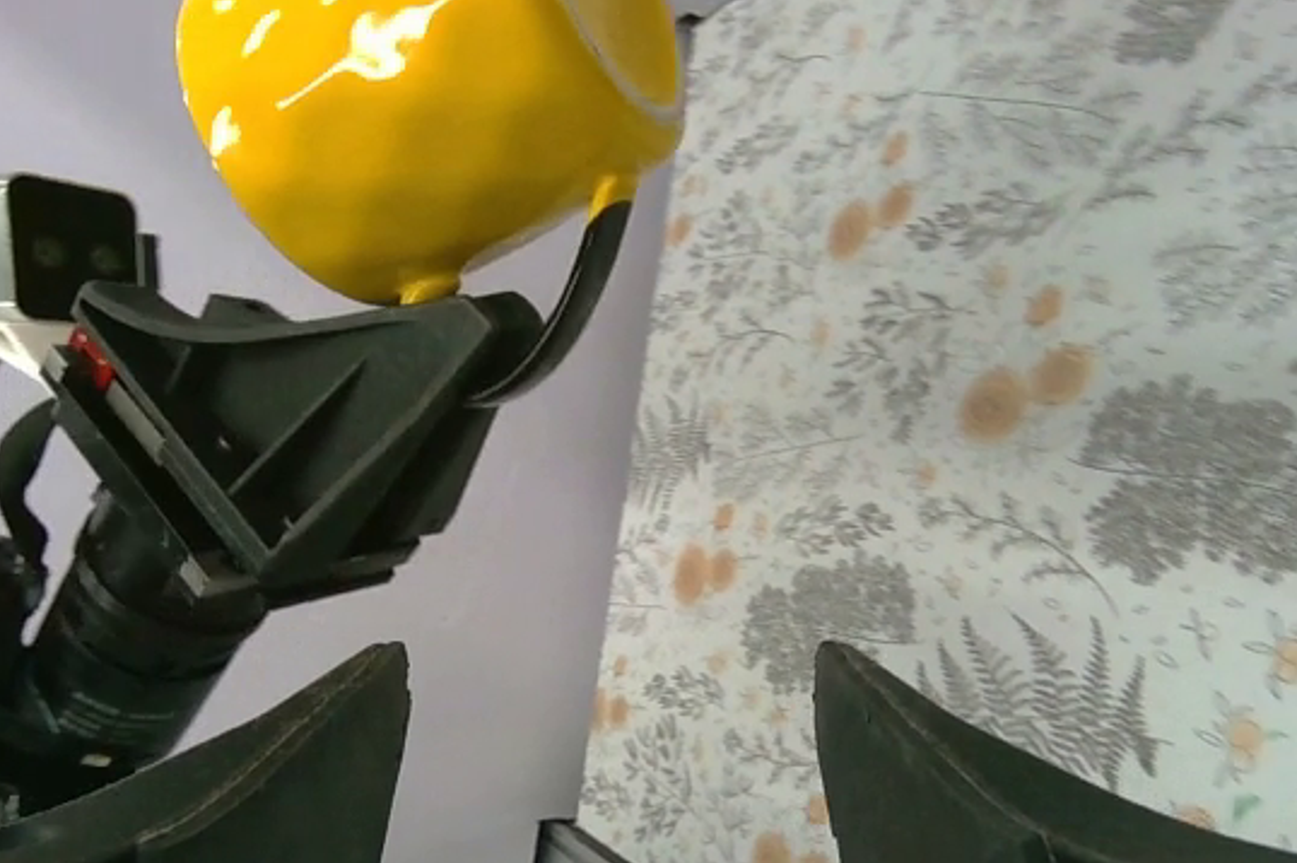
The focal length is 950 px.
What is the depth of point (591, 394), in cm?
85.0
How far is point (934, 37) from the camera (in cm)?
56.3
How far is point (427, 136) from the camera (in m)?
0.196
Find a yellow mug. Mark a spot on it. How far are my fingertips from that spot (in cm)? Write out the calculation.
Where the fingertips would meet: pixel (609, 667), depth ~ 14.9 cm
Yellow mug: pixel (406, 114), depth ~ 19.4 cm
Ahead = object depth - fingertip depth = 19.4 - 14.9 = 4.5 cm
Right of the fingertips ~ -4.2 cm
Down from the fingertips ~ -10.8 cm
Straight-line distance = sqrt(ahead**2 + right**2 + down**2) = sqrt(4.5**2 + (-4.2)**2 + (-10.8)**2) = 12.4 cm
